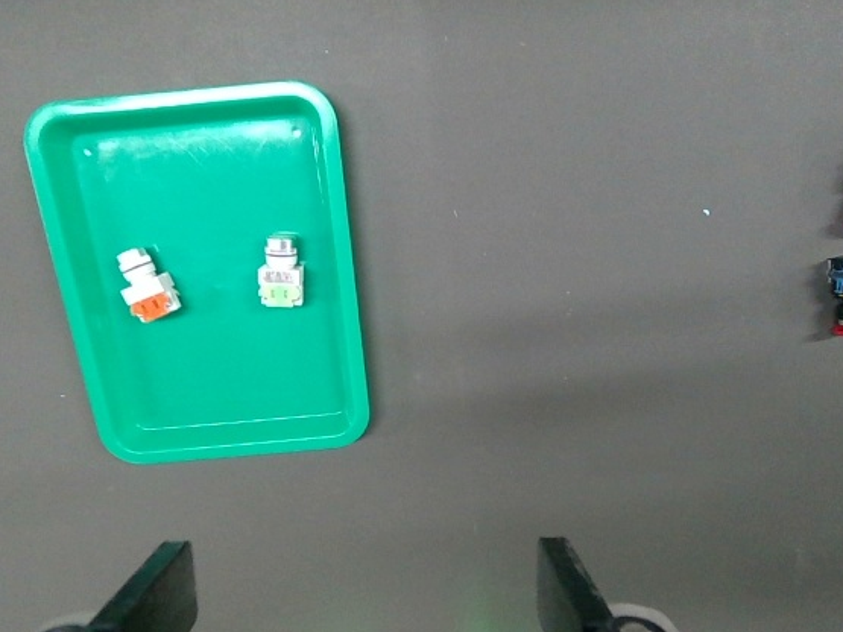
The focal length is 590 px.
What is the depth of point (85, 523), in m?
0.631
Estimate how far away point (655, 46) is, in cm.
50.4
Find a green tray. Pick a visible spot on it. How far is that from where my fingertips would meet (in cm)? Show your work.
Where the fingertips would meet: at (368, 578), depth ≈ 16.4 cm
Green tray: at (186, 175), depth ≈ 52.8 cm
Ahead = object depth - fingertip depth = 52.8 - 16.4 = 36.4 cm
Right of the fingertips ≈ -18.8 cm
Down from the fingertips ≈ -22.5 cm
Total distance = √(ahead² + right² + down²) = √(36.4² + (-18.8)² + (-22.5)²) = 46.7 cm
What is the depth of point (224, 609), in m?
0.666
